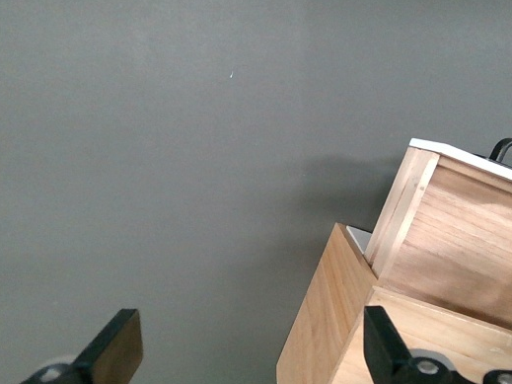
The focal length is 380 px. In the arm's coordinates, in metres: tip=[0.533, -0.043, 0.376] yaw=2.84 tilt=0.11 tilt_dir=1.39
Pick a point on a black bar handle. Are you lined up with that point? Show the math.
Black bar handle: pixel (504, 144)
Going straight down, the gripper lands at: (267, 179)
Error right in the picture: about 0.248 m
Error up in the picture: about 0.056 m
Picture right, in the arm's axes = (cos(yaw), sin(yaw)) = (cos(2.84), sin(2.84)) = (-0.955, 0.297)
Picture up, in the arm's axes = (-sin(yaw), cos(yaw)) = (-0.297, -0.955)
Move = error right * picture right + error up * picture up = 0.248 * (-0.955, 0.297) + 0.056 * (-0.297, -0.955) = (-0.253, 0.020) m
Goal = tip + move = (0.533, -0.043) + (-0.253, 0.020) = (0.280, -0.023) m
Length of the move = sqrt((-0.253)^2 + 0.020^2) = 0.254 m
Lined up (within 0.02 m)? 0.254 >= 0.02, so no
